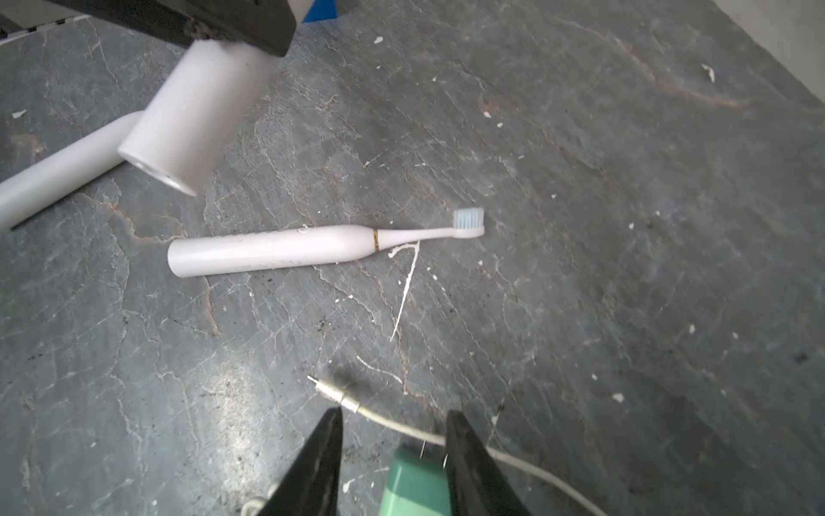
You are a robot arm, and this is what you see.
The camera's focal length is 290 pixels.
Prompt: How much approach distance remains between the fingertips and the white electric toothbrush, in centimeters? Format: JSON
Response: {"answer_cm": 10.7}

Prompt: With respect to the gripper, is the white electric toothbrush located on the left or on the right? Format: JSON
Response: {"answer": "left"}

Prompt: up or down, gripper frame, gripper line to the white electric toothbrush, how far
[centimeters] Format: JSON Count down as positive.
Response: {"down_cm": -1.1}

